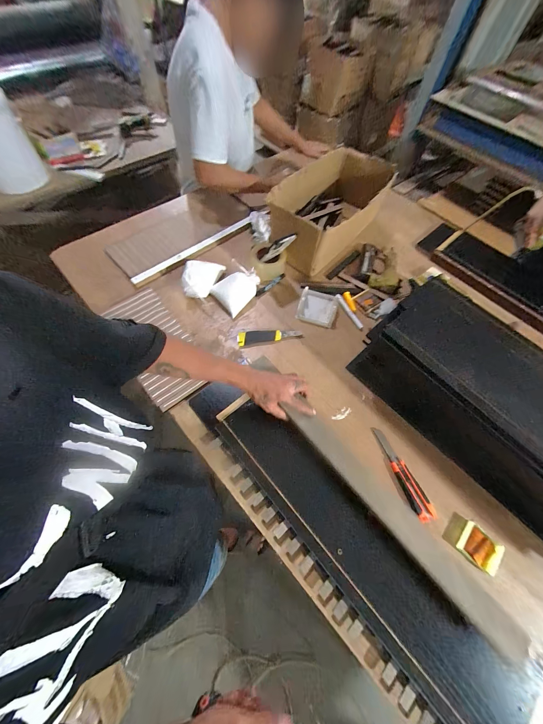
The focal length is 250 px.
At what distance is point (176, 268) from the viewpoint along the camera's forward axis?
80.9 centimetres

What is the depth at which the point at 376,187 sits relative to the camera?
3.121 feet

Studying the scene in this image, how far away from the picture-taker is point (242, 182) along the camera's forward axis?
875mm

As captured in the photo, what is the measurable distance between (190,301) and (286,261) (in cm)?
35.0

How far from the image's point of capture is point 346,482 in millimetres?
492

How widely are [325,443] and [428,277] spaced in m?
0.71

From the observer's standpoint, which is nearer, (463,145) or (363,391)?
(363,391)

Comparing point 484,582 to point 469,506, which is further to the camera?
point 469,506

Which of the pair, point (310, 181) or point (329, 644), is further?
point (329, 644)

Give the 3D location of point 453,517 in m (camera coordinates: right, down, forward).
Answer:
(0.396, 0.338, 0.546)

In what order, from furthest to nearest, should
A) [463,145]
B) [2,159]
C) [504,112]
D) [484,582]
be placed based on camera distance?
[463,145] → [504,112] → [2,159] → [484,582]

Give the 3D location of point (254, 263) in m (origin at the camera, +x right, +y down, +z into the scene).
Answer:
(-0.056, -0.325, 0.828)

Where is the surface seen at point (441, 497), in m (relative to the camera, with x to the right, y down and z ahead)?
(0.379, 0.303, 0.559)

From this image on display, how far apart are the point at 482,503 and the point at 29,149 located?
194.5 centimetres

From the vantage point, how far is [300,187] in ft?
2.86

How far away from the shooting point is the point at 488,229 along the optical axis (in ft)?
4.04

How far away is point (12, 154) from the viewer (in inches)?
40.44

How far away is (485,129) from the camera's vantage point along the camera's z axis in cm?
181.9

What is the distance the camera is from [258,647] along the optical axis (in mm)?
1071

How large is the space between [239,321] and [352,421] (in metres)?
0.42

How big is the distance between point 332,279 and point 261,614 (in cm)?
147.6

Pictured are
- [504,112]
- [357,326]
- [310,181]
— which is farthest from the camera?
[504,112]

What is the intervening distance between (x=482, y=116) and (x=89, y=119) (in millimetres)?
2604
